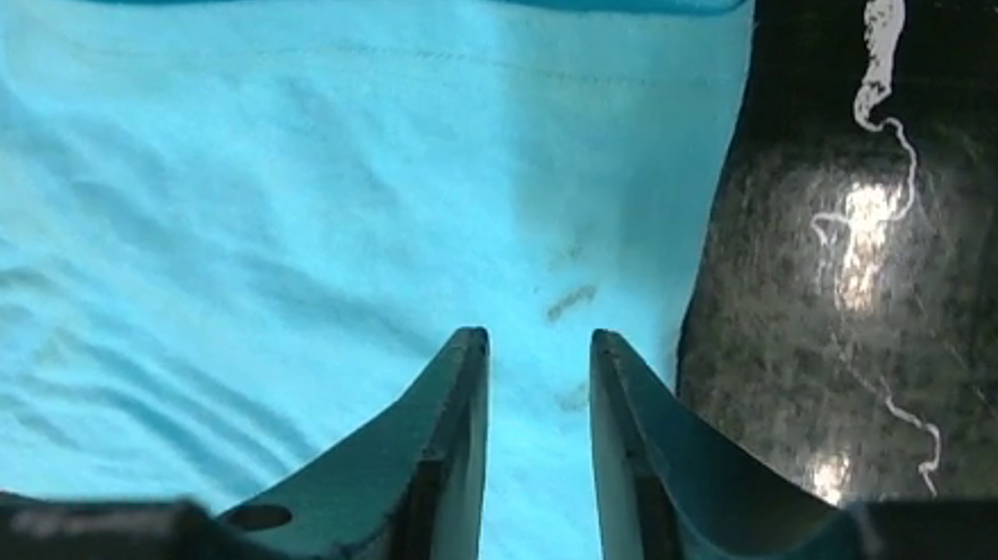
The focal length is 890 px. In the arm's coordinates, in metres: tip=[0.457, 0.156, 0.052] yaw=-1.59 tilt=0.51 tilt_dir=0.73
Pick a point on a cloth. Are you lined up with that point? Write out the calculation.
Cloth: pixel (314, 128)
Where the gripper would land: (589, 264)
Error right in the picture ≈ -0.054 m
Error up in the picture ≈ 0.024 m
Picture right, in the arm's axes = (cos(yaw), sin(yaw)) = (cos(-1.59), sin(-1.59)) = (-0.019, -1.000)
Picture up, in the arm's axes = (-sin(yaw), cos(yaw)) = (1.000, -0.019)
Move = error right · picture right + error up · picture up = -0.054 · (-0.019, -1.000) + 0.024 · (1.000, -0.019) = (0.025, 0.054) m
Target = tip + move = (0.457, 0.156) + (0.025, 0.054) = (0.482, 0.210) m
Distance to move = √(0.025² + 0.054²) = 0.060 m
Lined up (within 0.02 m)? 0.060 ≥ 0.02, so no
